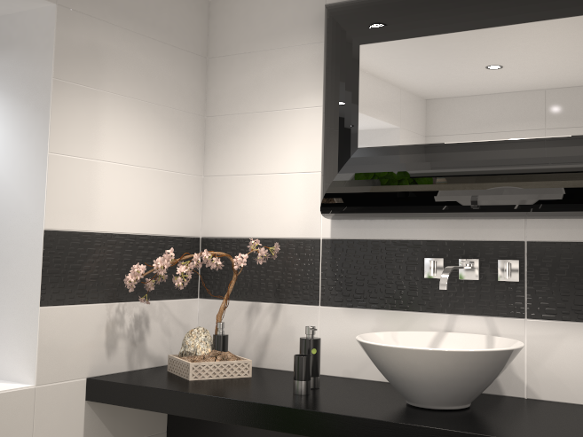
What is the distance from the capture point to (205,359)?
313 cm

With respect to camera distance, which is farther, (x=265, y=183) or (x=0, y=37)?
(x=265, y=183)

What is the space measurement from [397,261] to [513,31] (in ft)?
3.24

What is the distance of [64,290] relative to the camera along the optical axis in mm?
2963

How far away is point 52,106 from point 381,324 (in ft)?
4.94

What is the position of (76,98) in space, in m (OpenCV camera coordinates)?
(-0.82, -0.46, 3.00)

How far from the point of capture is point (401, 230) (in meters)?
3.10

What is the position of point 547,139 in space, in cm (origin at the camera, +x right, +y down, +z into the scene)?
(84, -26, 255)

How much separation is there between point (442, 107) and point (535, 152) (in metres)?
0.37

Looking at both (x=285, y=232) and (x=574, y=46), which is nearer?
(x=574, y=46)

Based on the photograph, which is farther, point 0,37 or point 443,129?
point 0,37

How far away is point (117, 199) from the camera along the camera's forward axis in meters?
3.19

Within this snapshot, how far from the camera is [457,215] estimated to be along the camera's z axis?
9.47 feet

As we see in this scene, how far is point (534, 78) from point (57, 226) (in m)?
1.78

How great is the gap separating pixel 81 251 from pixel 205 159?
2.76 feet

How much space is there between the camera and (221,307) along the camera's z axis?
3252 mm

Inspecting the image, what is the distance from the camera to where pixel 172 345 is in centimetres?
347

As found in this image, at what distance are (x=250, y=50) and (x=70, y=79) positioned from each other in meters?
0.89

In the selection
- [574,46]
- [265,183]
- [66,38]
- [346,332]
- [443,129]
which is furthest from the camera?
[265,183]

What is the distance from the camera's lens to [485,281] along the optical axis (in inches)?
114

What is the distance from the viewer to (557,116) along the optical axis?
2532 millimetres

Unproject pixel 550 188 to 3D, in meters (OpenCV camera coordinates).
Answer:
(0.86, -0.10, 2.58)

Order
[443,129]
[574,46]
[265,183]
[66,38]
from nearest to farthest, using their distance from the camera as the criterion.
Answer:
[574,46]
[443,129]
[66,38]
[265,183]
